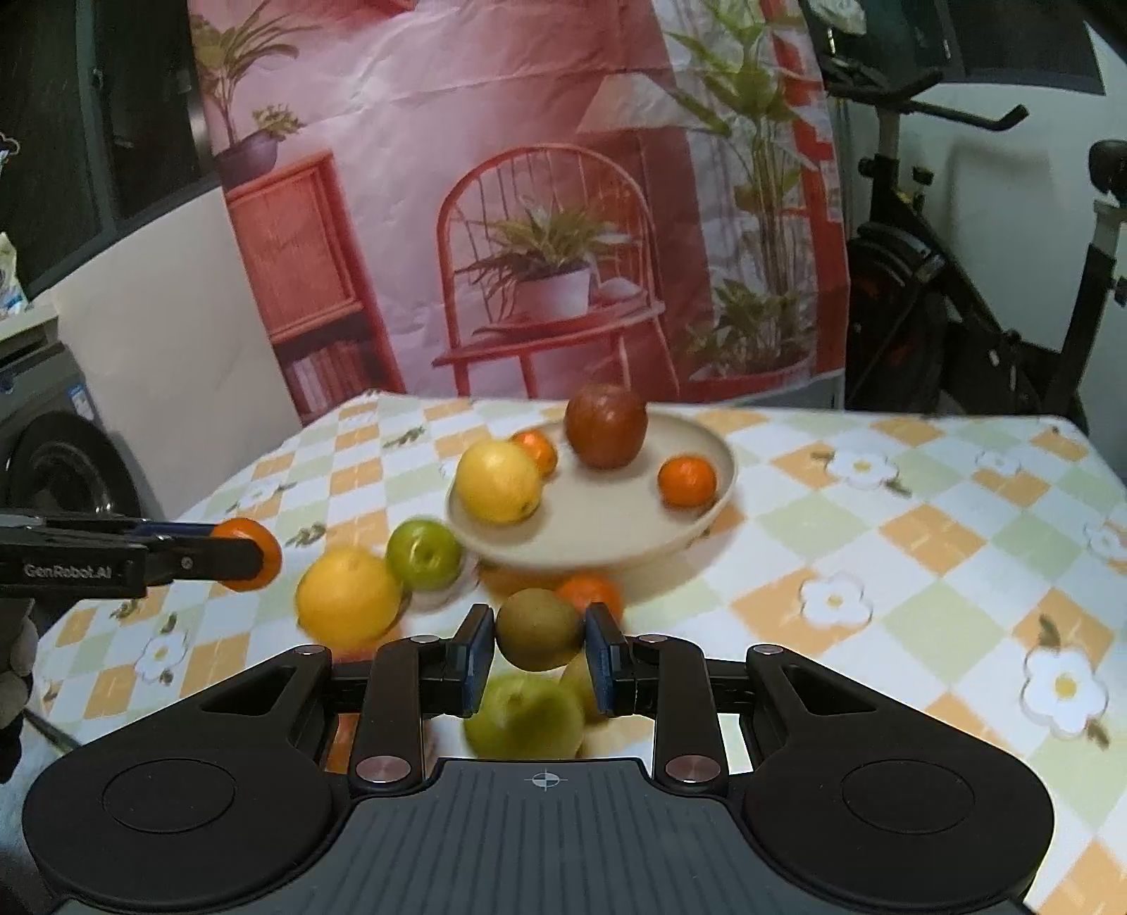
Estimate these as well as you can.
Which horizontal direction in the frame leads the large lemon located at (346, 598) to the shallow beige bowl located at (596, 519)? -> Right.
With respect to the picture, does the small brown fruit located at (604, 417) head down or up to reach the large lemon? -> Down.
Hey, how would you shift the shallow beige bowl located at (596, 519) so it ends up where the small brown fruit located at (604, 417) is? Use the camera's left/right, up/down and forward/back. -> 0.01 metres to the right, 0.07 metres up, 0.02 metres forward.
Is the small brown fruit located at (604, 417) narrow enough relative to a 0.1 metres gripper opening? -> Yes.
